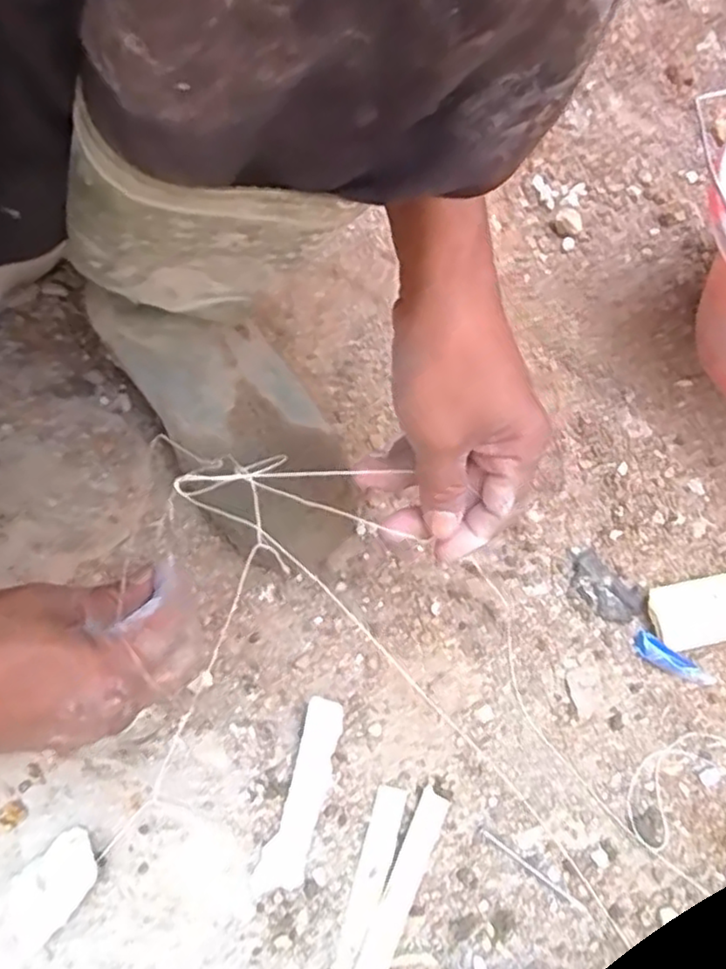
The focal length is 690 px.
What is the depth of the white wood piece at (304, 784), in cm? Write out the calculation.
Edge pixels: (333, 701), (269, 893)
True size: about 12.0 cm
Size in pixels = sqrt((333 - 269)^2 + (893 - 701)^2) = 202 px
Depth = focal length * true size / size in pixels = 690 * 12.0 / 202 = 41.0 cm
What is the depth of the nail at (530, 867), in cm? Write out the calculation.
Edge pixels: (478, 828), (587, 913)
True size: about 8.1 cm
Size in pixels = sqrt((587 - 478)^2 + (913 - 828)^2) = 138 px
Depth = focal length * true size / size in pixels = 690 * 8.1 / 138 = 40.5 cm
